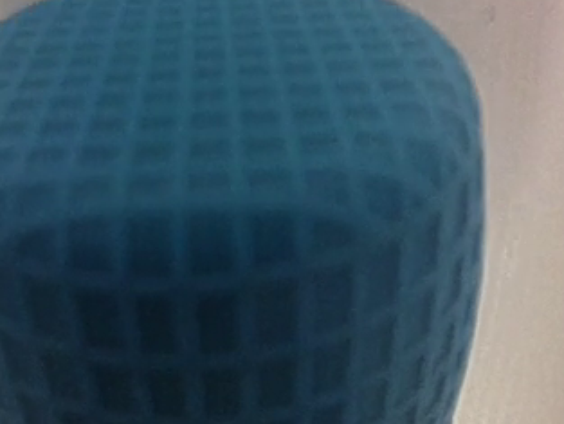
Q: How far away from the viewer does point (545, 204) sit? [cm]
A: 12.6
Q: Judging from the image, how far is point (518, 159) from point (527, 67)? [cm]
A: 1.9
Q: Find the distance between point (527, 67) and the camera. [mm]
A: 112
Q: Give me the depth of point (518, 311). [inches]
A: 5.5
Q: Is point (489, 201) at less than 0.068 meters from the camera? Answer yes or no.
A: no
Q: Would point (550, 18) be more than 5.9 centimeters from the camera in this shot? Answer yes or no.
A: yes
